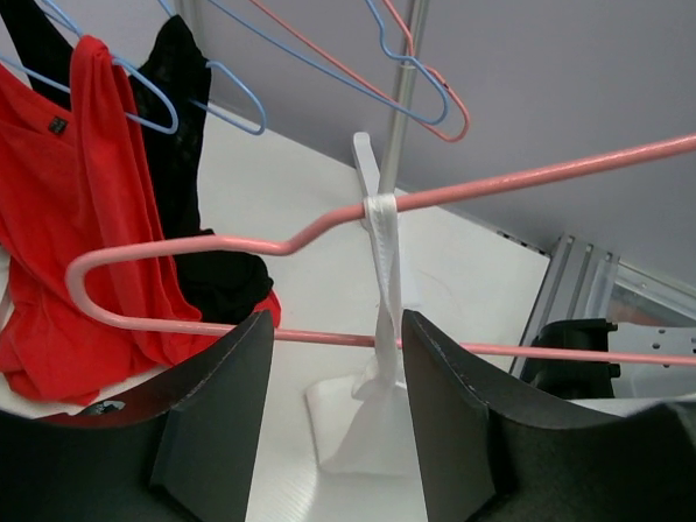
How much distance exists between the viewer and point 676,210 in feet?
2.02

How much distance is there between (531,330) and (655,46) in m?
0.36

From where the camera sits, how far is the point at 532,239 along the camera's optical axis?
763 mm

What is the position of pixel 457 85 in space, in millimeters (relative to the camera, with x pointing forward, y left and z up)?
(654, -156, 249)

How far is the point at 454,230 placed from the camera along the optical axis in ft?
2.33

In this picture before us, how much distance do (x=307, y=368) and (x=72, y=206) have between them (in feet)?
1.01

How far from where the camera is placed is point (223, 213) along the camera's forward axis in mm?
679

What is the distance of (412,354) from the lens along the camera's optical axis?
130 mm

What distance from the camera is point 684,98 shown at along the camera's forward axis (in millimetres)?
529

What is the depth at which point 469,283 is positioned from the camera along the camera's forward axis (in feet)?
2.12

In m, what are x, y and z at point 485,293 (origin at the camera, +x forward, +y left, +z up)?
(0.639, -0.192, -0.045)

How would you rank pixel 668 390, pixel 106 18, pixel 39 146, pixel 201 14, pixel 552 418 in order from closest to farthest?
pixel 552 418, pixel 668 390, pixel 39 146, pixel 106 18, pixel 201 14

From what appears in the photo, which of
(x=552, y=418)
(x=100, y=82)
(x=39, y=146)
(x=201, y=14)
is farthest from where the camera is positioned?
(x=201, y=14)

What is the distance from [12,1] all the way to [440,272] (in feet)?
1.84

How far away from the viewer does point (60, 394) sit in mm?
459

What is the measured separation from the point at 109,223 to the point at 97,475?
37.9cm

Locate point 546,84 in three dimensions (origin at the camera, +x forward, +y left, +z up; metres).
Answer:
(0.593, -0.256, 0.228)

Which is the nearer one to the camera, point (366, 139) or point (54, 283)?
point (54, 283)

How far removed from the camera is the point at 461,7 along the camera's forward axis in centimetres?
58.4

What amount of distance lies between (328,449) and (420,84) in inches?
20.59

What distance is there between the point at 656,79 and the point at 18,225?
2.378 feet

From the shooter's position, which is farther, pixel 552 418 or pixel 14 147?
pixel 14 147
